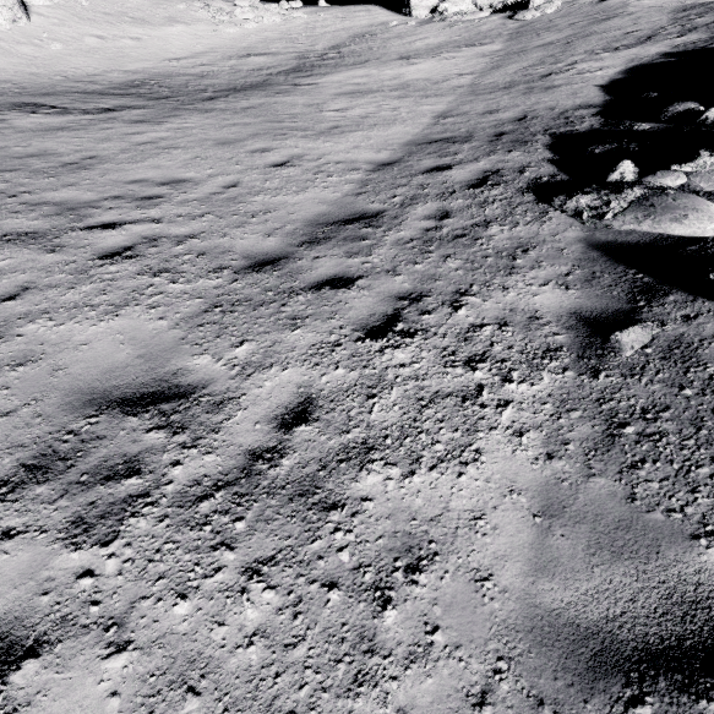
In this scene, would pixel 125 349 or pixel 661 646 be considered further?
pixel 125 349

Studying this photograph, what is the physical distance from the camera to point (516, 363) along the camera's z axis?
12.2 ft

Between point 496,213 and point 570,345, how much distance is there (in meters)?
2.88

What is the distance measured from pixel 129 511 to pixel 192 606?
0.86 metres

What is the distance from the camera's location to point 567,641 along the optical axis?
2.27m

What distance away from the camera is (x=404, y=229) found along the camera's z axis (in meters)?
5.80

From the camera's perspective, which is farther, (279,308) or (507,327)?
(279,308)

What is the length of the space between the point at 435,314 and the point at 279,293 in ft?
6.09

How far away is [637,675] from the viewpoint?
7.02ft

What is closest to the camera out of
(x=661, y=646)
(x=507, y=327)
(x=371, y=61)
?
(x=661, y=646)

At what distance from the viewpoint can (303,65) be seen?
16.6 m

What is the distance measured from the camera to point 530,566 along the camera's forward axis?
2.55 meters

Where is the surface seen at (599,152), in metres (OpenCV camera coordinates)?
(4.10, -3.47, 6.61)

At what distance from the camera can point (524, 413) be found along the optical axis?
3.33 metres

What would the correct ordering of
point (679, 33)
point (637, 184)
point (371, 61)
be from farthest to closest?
1. point (371, 61)
2. point (679, 33)
3. point (637, 184)

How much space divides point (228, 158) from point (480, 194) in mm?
5528

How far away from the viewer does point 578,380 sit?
353 cm

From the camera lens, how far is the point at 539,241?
5206 millimetres

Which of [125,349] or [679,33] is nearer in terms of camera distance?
[125,349]

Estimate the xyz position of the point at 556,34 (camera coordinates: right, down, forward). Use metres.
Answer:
(7.32, -11.83, 14.15)

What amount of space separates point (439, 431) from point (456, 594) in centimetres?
115

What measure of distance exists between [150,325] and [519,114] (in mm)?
9849

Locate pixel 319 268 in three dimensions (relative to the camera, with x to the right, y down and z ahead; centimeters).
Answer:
(-50, -116, 508)
